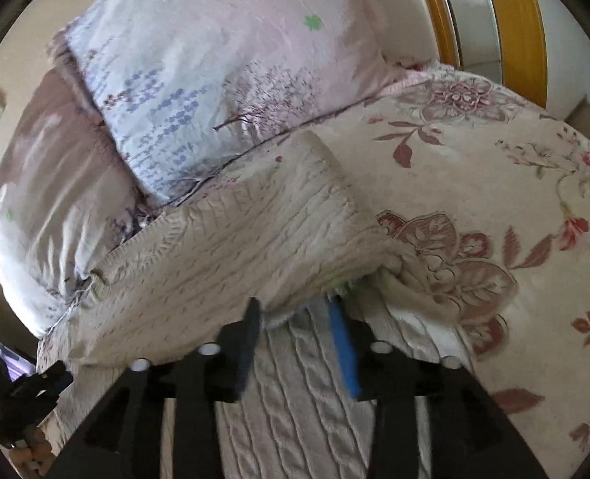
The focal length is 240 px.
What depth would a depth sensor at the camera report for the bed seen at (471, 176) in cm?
14.7cm
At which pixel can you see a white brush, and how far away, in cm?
I can't answer that: there isn't a white brush in the photo.
